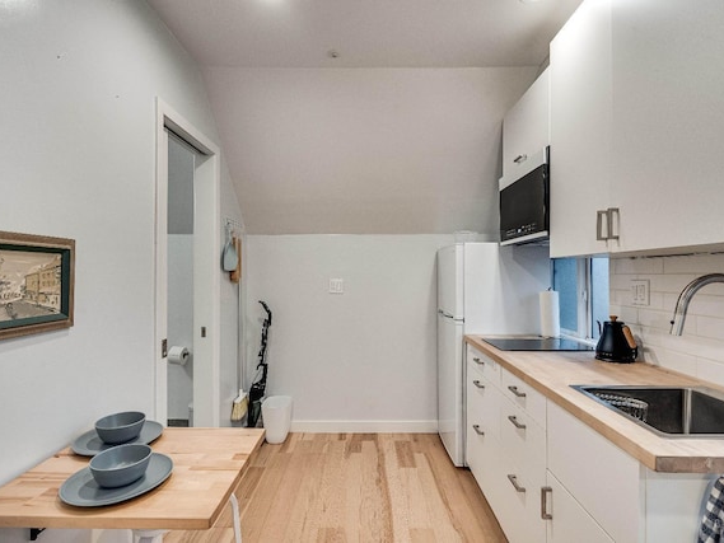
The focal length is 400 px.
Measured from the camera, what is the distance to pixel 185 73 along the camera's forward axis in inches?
88.9

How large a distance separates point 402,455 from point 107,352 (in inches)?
84.8

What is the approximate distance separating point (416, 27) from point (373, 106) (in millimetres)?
641

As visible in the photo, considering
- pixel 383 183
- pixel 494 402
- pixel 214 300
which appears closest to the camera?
pixel 494 402

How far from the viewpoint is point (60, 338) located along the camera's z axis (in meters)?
1.28

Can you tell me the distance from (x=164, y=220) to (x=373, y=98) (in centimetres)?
154

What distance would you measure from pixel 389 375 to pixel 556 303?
148 cm

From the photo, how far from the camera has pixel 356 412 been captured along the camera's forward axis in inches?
134

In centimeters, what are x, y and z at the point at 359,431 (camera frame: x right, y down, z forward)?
(-2, 134, 337)

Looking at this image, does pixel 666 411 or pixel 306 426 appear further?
pixel 306 426

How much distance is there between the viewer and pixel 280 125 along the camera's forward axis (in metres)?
2.77

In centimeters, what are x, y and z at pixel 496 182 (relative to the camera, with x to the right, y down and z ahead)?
(101, -67, 307)

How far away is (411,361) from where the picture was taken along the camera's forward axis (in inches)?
134

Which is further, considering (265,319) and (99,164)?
(265,319)

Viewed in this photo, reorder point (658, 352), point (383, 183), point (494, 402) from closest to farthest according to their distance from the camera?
point (658, 352) → point (494, 402) → point (383, 183)

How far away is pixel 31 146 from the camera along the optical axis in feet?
3.80

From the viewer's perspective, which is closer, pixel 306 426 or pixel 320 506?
pixel 320 506

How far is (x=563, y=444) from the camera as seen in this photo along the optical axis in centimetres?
134

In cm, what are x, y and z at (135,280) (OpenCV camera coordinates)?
(-97, 4, 170)

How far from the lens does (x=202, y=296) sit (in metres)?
2.58

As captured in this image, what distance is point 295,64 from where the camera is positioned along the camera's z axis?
98.0 inches

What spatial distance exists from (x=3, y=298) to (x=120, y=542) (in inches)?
44.8

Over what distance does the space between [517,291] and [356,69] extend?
1779 mm
